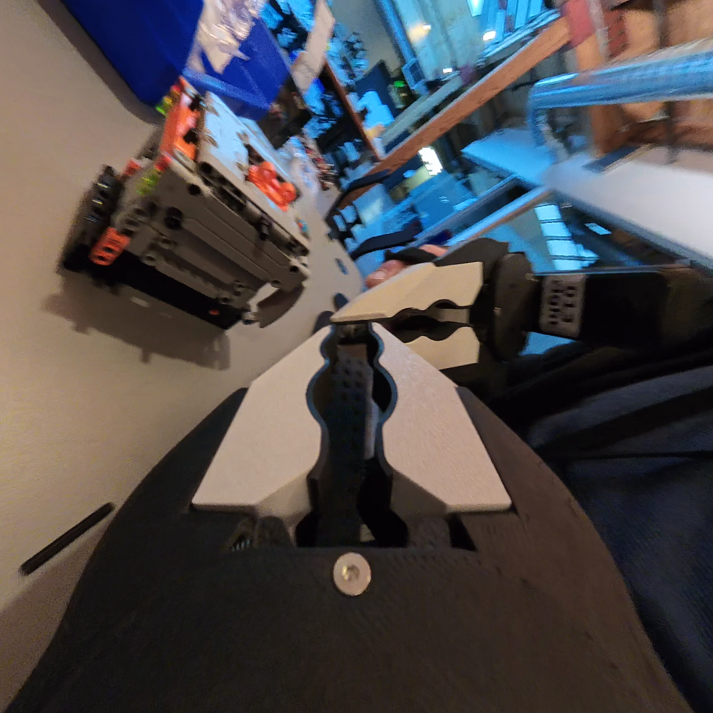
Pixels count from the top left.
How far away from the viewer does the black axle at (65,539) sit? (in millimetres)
121 millimetres

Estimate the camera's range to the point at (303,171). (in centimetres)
177.1 centimetres

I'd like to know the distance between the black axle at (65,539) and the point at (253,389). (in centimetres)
10.9 centimetres

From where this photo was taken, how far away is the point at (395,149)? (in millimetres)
3471 millimetres

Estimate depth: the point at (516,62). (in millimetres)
3024 millimetres

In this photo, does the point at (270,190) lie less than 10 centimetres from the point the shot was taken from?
no

